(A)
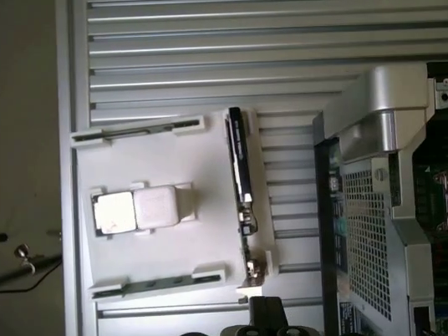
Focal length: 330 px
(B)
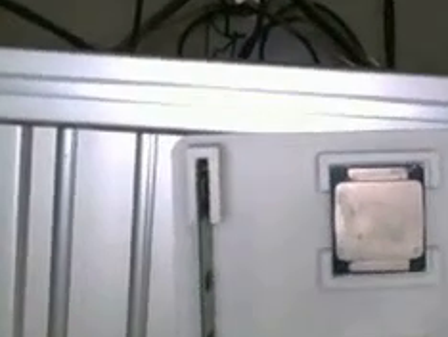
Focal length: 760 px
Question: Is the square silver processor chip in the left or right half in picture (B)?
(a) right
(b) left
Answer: a

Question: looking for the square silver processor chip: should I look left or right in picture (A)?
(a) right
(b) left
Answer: b

